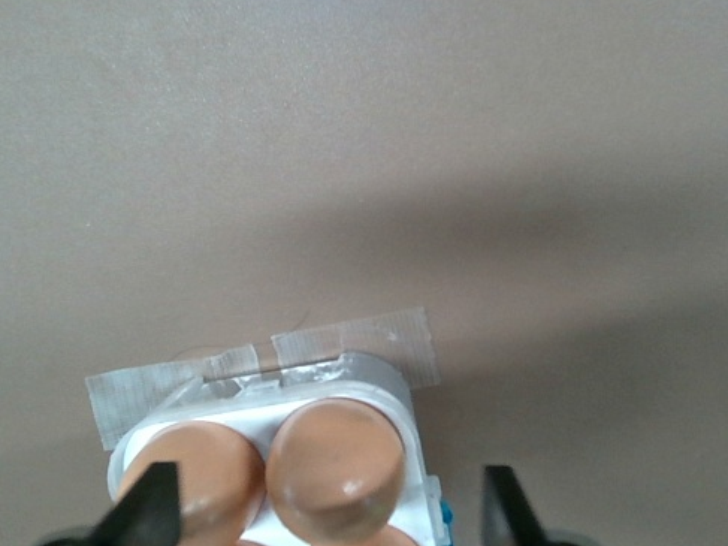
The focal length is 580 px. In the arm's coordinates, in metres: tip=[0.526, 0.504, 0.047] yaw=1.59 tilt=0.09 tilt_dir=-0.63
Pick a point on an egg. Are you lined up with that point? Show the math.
Egg: pixel (335, 468)
Spot straight below the gripper: (337, 476)
Gap right in the image ≈ -0.001 m
Gap up in the image ≈ 0.001 m
Image right, in the arm's axes = (cos(yaw), sin(yaw)) = (cos(1.59), sin(1.59)) = (-0.019, 1.000)
Image up, in the arm's axes = (-sin(yaw), cos(yaw)) = (-1.000, -0.019)
Move = gap right × image right + gap up × image up = -0.001 × (-0.019, 1.000) + 0.001 × (-1.000, -0.019) = (-0.001, -0.001) m
Goal = tip + move = (0.526, 0.504) + (-0.001, -0.001) = (0.525, 0.503) m
Distance to move = √((-0.001)² + (-0.001)²) = 0.001 m
Lined up (within 0.02 m)? 0.001 < 0.02, so yes
